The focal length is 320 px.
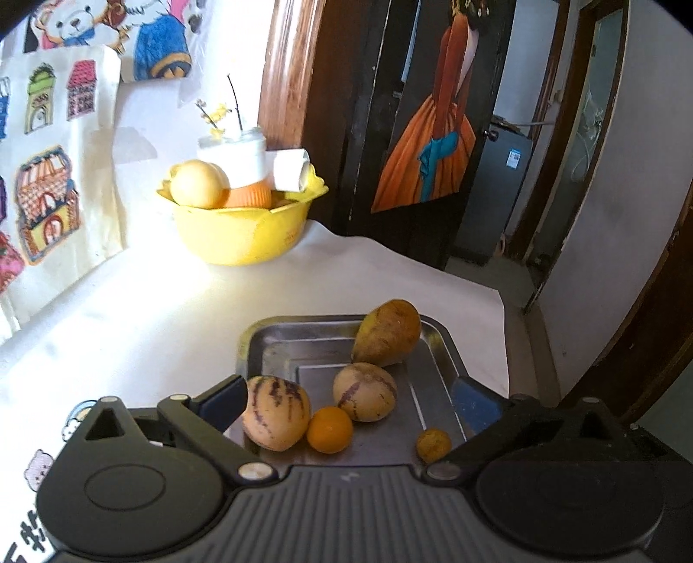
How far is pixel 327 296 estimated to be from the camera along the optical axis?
14.72 inches

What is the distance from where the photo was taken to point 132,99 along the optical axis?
0.834 feet

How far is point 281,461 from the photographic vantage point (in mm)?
211

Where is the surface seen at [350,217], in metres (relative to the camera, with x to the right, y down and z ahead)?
(0.002, -0.197, 0.744)

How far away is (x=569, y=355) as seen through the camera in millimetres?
1004

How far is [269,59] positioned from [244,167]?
20.4 centimetres

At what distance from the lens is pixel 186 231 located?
0.338m

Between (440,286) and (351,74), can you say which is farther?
(351,74)

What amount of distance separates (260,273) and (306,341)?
125mm

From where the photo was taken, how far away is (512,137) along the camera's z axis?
54.86 inches

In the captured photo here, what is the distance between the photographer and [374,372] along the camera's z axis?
0.793 feet

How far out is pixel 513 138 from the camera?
1.399 metres

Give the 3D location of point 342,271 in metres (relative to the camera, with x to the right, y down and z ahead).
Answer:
(-0.009, -0.038, 0.418)

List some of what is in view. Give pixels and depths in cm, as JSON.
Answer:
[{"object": "white jar", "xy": [236, 158], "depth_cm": 31.3}, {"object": "yellow bowl", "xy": [242, 234], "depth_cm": 33.0}, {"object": "pale round fruit", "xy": [195, 184], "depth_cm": 27.9}]

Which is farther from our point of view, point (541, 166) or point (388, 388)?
point (541, 166)

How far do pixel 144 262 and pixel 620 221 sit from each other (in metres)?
1.345

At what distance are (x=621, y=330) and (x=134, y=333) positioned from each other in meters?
1.024

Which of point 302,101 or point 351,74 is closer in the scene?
point 302,101
